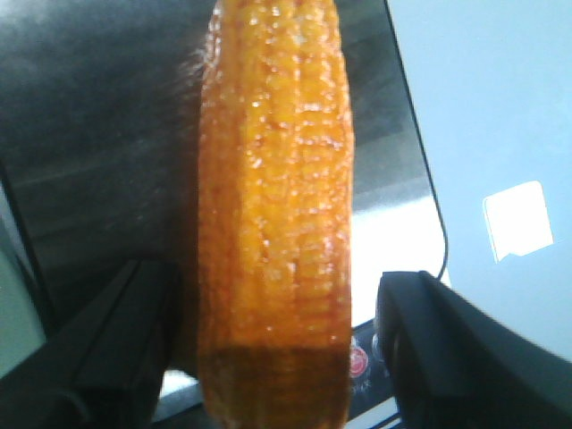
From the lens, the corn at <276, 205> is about 10.0 cm away.
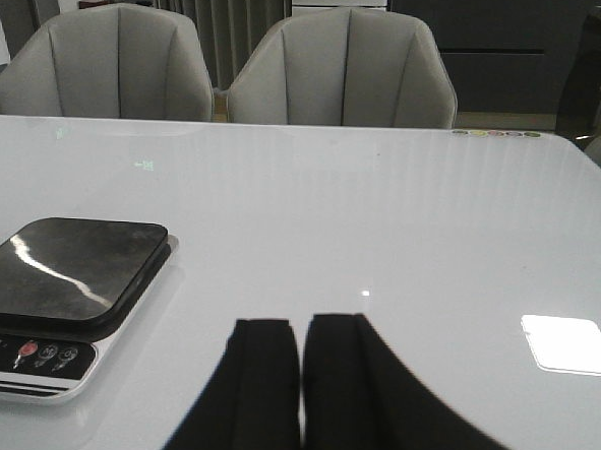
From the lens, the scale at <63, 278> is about 38.6 cm away.
